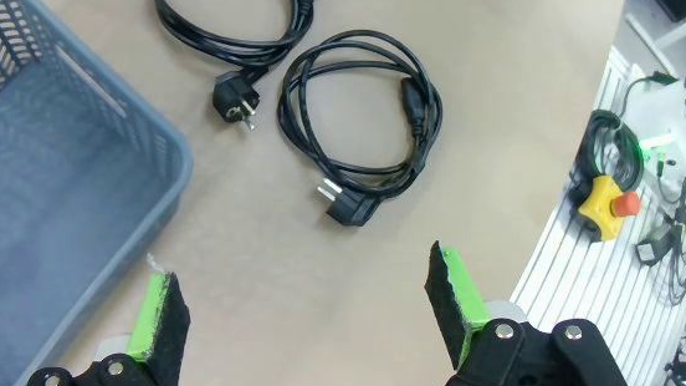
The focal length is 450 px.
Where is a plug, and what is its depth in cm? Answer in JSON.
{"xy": [351, 208], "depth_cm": 37.3}
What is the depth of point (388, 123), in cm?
43.5
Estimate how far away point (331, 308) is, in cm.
37.8
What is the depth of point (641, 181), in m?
0.706
